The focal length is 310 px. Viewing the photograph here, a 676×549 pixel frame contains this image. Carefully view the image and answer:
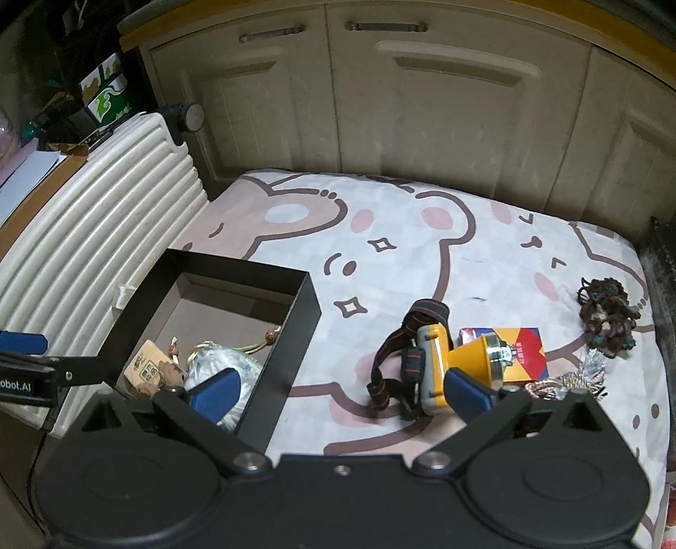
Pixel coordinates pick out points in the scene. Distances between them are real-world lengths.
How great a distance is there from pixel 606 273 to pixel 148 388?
602mm

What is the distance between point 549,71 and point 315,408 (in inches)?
19.01

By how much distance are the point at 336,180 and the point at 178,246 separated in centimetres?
27.1

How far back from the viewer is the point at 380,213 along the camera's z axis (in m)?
0.429

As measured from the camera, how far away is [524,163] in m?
0.383

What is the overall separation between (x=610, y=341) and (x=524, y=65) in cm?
35.2

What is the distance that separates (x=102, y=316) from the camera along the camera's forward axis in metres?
0.344

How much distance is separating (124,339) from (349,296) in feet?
0.876

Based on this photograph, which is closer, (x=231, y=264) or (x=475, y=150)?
(x=231, y=264)

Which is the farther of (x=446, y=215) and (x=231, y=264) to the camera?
(x=446, y=215)

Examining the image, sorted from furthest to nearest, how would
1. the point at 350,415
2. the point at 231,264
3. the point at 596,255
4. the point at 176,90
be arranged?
the point at 176,90 > the point at 596,255 > the point at 231,264 > the point at 350,415

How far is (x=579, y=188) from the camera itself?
370mm

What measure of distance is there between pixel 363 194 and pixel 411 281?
0.175m

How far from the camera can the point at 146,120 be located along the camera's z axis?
335mm

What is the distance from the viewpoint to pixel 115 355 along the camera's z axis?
28.1 cm

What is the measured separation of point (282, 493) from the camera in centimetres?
4.7

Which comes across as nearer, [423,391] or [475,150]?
[423,391]

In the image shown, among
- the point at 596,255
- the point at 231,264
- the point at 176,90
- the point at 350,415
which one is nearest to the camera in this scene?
the point at 350,415

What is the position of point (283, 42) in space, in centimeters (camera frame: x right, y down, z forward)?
(-8.7, -36.3, 34.0)

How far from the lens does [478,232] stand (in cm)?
39.5

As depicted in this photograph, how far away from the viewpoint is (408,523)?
4.1 cm

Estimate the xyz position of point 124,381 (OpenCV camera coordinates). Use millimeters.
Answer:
(-253, 101, 288)

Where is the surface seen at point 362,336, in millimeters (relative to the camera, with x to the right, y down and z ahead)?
(19, 43, 320)
